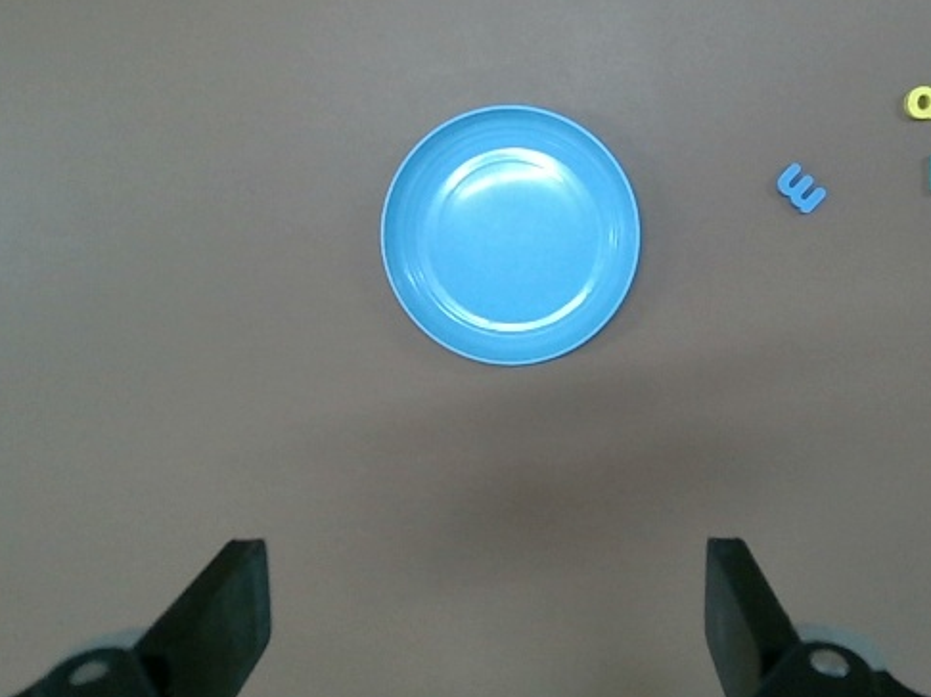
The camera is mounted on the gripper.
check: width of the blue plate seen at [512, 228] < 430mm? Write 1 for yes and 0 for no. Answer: 1
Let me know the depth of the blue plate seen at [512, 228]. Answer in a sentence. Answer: The range from the camera to the blue plate seen at [512, 228] is 22.9in.
